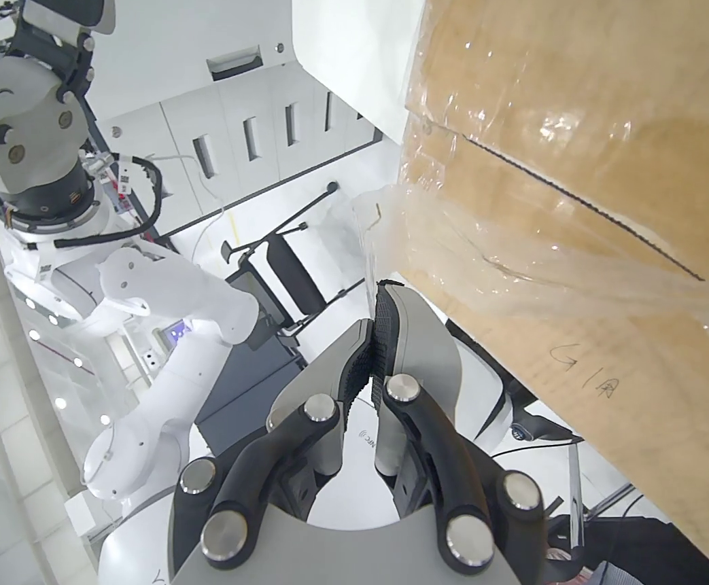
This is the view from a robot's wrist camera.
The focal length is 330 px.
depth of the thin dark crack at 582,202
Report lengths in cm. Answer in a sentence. The thin dark crack at 582,202 sits 13.1 centimetres from the camera.
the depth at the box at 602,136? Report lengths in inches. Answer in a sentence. The range from the camera to the box at 602,136 is 4.4 inches.
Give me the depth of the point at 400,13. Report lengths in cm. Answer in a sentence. From the viewpoint of this photo, the point at 400,13 is 31.8 centimetres away.
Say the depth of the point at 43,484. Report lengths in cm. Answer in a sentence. The range from the camera to the point at 43,484 is 368.0 centimetres.
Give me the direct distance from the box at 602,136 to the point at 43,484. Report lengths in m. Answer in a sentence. The direct distance between the box at 602,136 and the point at 43,484 works out to 5.807 metres.
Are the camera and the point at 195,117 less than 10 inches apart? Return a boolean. False
